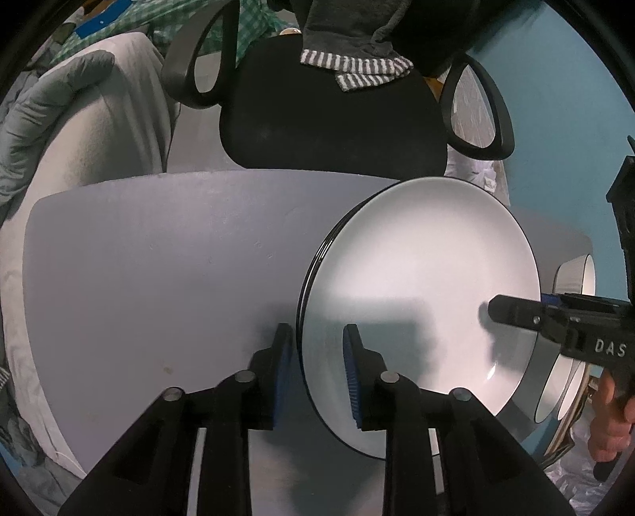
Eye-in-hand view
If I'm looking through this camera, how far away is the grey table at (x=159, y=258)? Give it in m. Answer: 0.136
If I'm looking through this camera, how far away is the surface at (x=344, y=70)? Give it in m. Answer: 0.370
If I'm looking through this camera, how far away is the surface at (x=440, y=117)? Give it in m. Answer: 0.419
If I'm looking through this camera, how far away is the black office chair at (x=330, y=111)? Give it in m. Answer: 0.378
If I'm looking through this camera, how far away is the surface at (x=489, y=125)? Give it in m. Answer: 0.548
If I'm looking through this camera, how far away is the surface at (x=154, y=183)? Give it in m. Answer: 0.134
